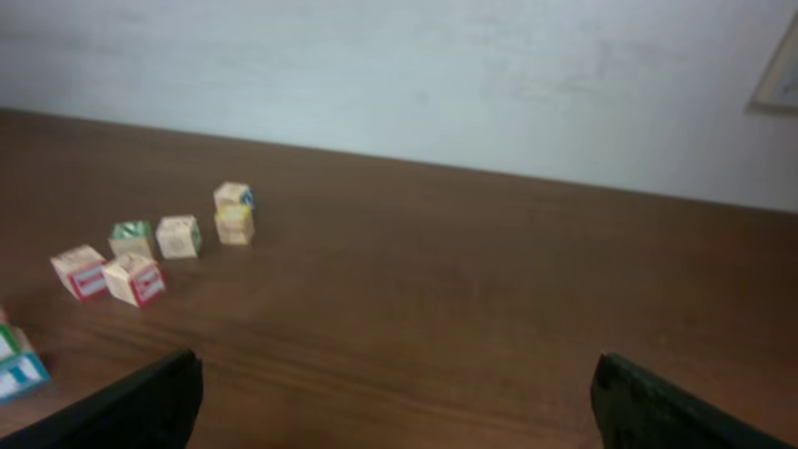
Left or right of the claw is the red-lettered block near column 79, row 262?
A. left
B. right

A

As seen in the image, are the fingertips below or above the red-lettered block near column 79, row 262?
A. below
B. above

A

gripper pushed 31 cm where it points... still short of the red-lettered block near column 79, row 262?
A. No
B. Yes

A

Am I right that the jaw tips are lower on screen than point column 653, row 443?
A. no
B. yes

A

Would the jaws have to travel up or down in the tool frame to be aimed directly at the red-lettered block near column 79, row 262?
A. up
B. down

B

